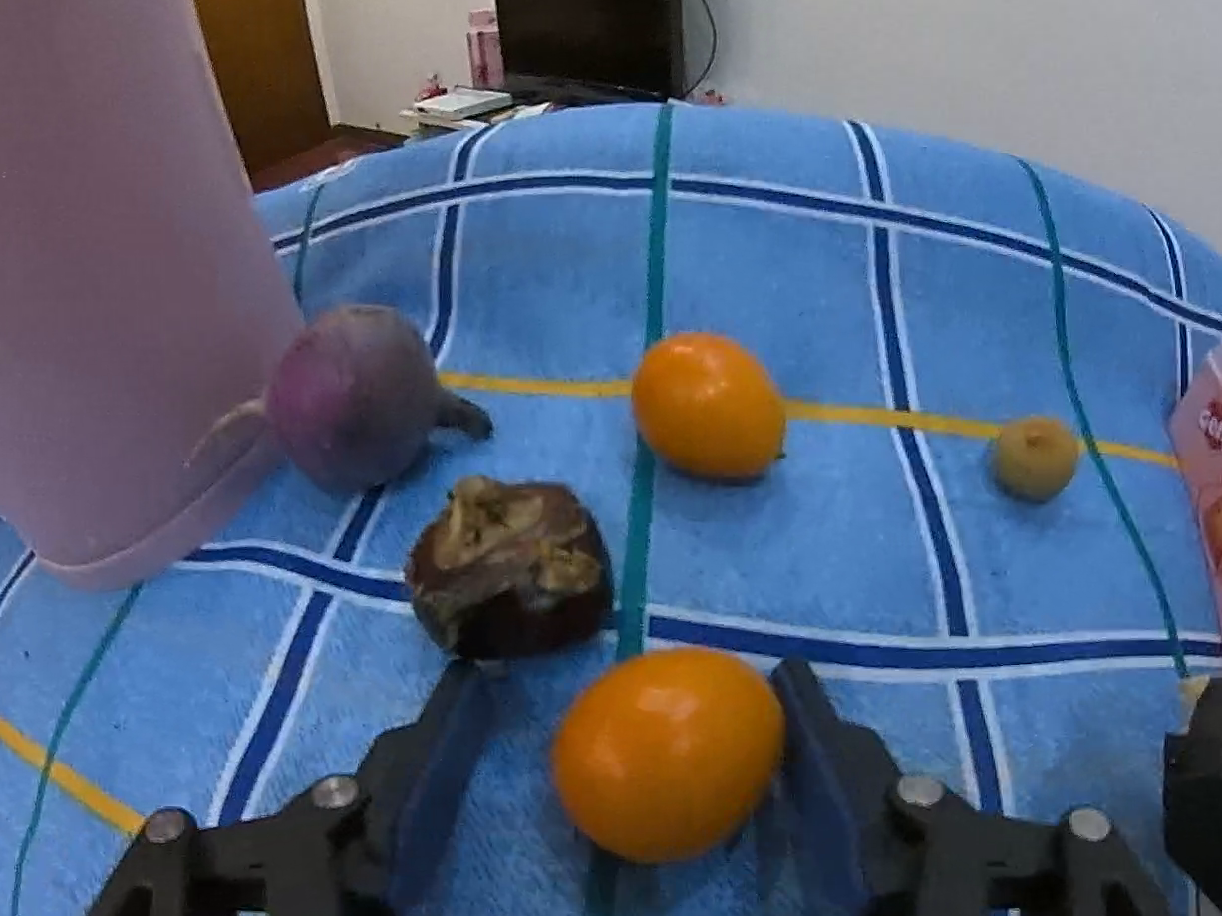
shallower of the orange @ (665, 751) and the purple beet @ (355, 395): orange
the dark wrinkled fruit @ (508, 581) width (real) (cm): 4.1
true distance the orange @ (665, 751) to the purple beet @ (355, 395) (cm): 10.9
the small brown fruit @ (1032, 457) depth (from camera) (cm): 14.5
